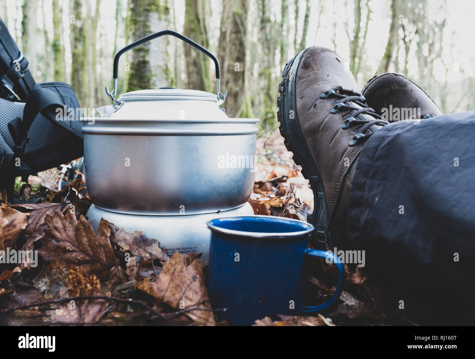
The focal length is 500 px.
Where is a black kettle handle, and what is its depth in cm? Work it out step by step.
Location: (158, 36)
Opposite edges: (114, 62), (215, 57)
Size in the image = √((215 - 114)² + (62 - 57)²) = 101 px
Real size ≈ 11.7 cm
Distance = focal length × real size / size in the image = 500 × 11.7 / 101 = 57.9 cm
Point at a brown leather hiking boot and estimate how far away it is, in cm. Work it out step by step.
Location: (324, 134)
Opposite edges: (316, 46), (335, 244)
Size in the image = √((335 - 316)² + (244 - 46)²) = 199 px
Real size ≈ 24.6 cm
Distance = focal length × real size / size in the image = 500 × 24.6 / 199 = 61.8 cm
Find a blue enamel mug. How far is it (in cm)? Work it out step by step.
Location: (261, 268)
Opposite edges: (210, 264), (343, 273)
Size in the image = √((343 - 210)² + (273 - 264)²) = 133 px
Real size ≈ 11.5 cm
Distance = focal length × real size / size in the image = 500 × 11.5 / 133 = 43.2 cm
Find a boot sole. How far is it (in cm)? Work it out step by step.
Location: (302, 154)
Opposite edges: (287, 63), (325, 248)
Size in the image = √((325 - 287)² + (248 - 63)²) = 189 px
Real size ≈ 24.1 cm
Distance = focal length × real size / size in the image = 500 × 24.1 / 189 = 63.8 cm
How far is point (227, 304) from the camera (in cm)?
43.5
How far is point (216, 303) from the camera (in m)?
0.441
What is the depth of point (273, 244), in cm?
42.3
